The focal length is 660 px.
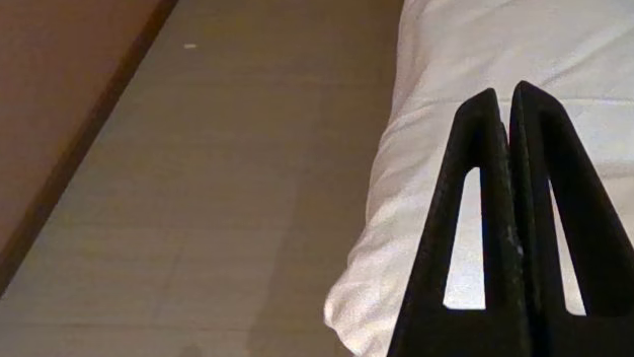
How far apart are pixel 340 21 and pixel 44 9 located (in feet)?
1.992

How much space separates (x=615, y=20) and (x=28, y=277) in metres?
1.054

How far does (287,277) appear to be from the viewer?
3.683 ft

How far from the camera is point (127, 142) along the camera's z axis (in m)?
1.402

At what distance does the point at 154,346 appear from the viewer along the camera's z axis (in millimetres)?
1091

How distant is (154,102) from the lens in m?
1.467

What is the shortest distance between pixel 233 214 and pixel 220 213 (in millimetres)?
26

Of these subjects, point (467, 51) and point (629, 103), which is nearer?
point (629, 103)

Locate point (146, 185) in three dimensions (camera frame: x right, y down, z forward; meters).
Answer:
(-0.308, 0.010, 1.318)

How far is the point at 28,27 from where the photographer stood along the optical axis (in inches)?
48.25

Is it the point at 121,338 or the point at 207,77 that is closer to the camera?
the point at 121,338

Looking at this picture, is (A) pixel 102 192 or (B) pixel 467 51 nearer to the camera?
(B) pixel 467 51

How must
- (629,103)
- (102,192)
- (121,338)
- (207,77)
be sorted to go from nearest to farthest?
(629,103) → (121,338) → (102,192) → (207,77)

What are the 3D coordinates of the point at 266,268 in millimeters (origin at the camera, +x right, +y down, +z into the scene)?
(-76, 148, 1143)

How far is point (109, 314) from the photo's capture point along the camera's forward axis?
1.147 meters

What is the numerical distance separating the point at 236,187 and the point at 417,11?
0.705 m

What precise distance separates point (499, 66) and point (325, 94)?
2.876 feet

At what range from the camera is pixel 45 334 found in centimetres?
114.7

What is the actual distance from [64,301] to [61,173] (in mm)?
264

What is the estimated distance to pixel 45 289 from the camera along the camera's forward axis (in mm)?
1206

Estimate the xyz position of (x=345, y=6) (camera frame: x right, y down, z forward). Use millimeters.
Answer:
(73, -412, 1576)

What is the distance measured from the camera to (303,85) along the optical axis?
1419 millimetres

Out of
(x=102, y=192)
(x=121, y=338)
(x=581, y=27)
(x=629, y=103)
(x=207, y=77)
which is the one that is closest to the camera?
(x=629, y=103)
